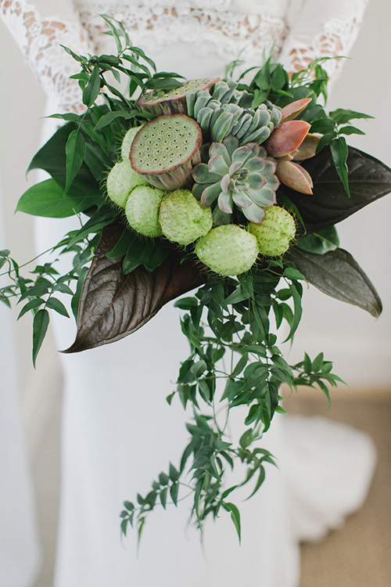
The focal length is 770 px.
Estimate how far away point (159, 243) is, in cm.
87.3
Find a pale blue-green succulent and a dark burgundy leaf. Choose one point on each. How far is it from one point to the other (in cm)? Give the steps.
Pale blue-green succulent: pixel (231, 114), depth ≈ 78.6 cm
Dark burgundy leaf: pixel (125, 293), depth ≈ 81.6 cm
Offset across the image ≈ 21.4 cm
Depth offset = 81.6 - 78.6 = 3.0 cm
Total distance = √(offset across the image² + depth offset²) = √(21.4² + 3.0²) = 21.6 cm
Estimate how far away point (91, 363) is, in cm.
128.6
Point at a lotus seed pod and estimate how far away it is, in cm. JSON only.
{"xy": [173, 98], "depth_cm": 81.1}
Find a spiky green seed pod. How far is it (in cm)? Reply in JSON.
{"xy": [227, 250], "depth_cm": 79.7}
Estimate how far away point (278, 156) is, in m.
0.83
